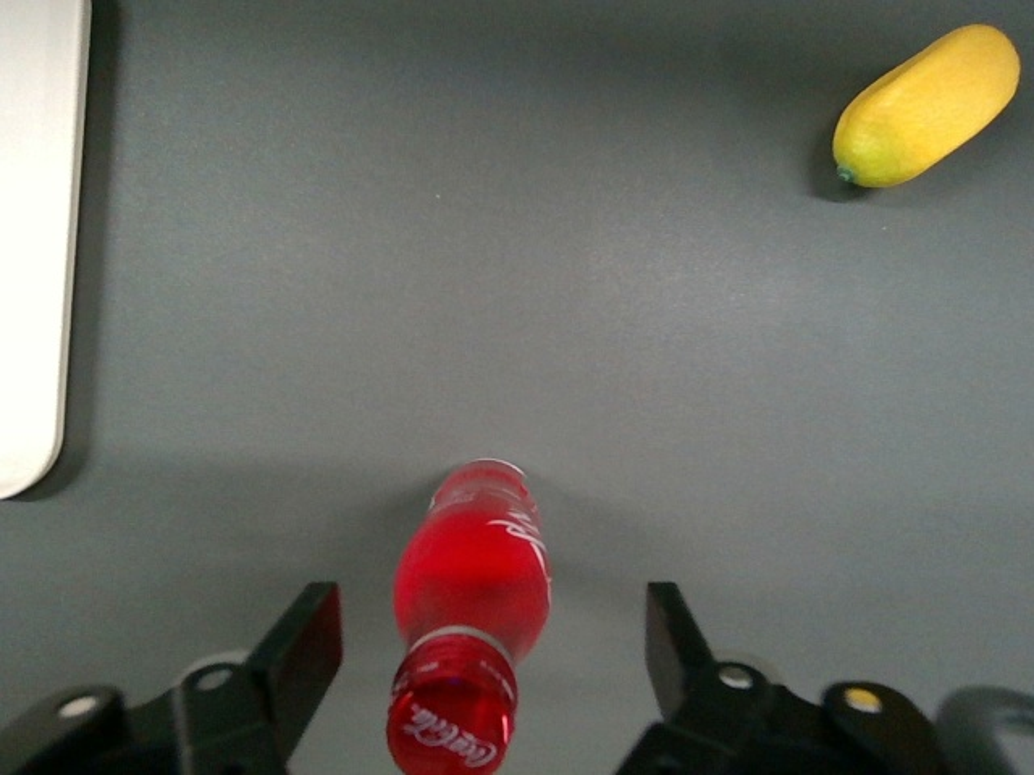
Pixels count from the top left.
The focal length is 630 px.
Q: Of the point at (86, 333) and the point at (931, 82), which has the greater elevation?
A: The point at (931, 82).
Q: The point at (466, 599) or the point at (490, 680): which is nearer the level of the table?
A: The point at (466, 599).
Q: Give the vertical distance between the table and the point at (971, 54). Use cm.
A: Roughly 4.6 centimetres.
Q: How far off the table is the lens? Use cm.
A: Roughly 30.9 centimetres.
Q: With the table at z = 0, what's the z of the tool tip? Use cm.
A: Roughly 15.7 centimetres.
